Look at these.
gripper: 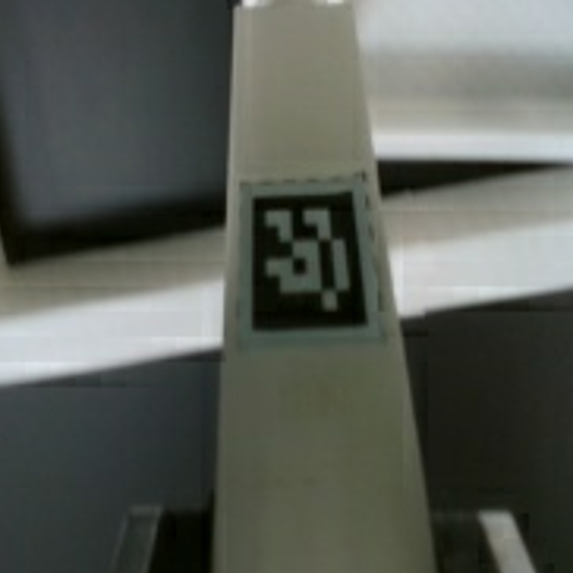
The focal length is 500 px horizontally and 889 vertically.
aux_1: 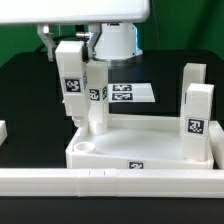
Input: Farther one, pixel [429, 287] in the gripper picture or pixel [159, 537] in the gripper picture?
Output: Of the two, pixel [429, 287] in the gripper picture and pixel [159, 537] in the gripper picture, the farther is pixel [429, 287] in the gripper picture.
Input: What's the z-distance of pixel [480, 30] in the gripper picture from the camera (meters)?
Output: The distance from the camera to pixel [480, 30] in the gripper picture is 0.220 meters.
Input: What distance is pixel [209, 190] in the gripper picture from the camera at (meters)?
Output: From where the picture was taken, pixel [209, 190] in the gripper picture is about 0.244 meters away.
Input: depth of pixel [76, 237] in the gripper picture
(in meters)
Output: Relative to the camera, pixel [76, 237] in the gripper picture sits at a depth of 0.249 meters.
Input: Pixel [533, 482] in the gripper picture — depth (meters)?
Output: The distance between the lens and pixel [533, 482] in the gripper picture is 0.311 meters.
